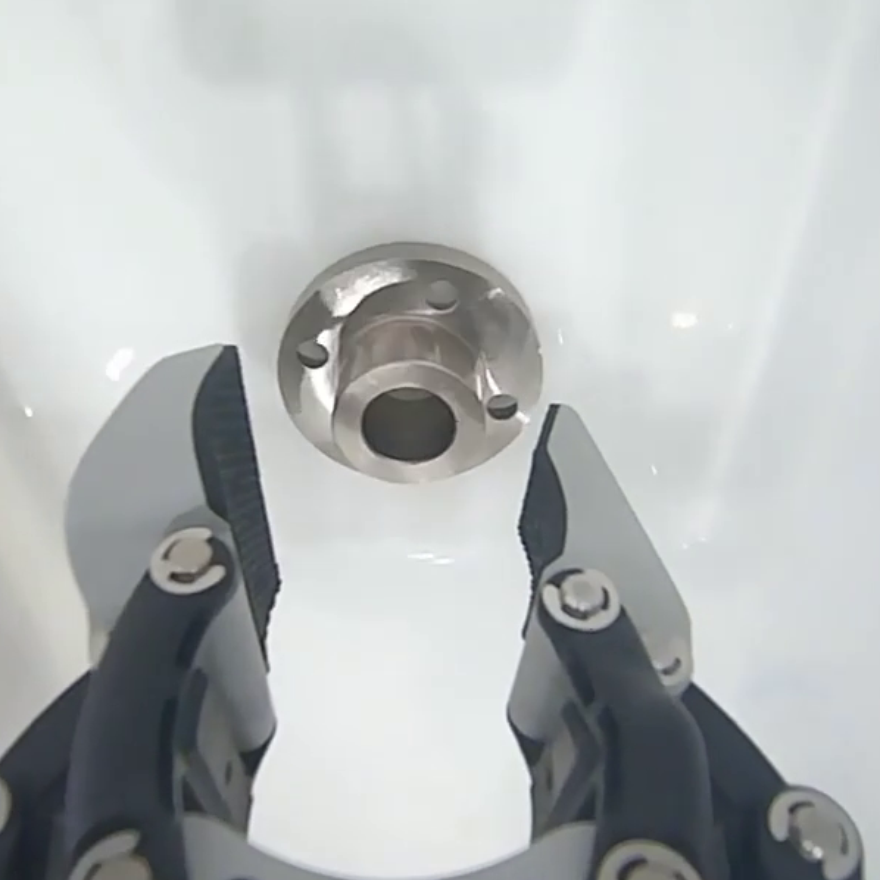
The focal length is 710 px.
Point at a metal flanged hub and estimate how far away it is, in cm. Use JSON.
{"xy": [408, 375], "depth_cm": 12.9}
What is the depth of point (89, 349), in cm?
15.8
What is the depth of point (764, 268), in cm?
13.9
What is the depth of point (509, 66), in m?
0.120
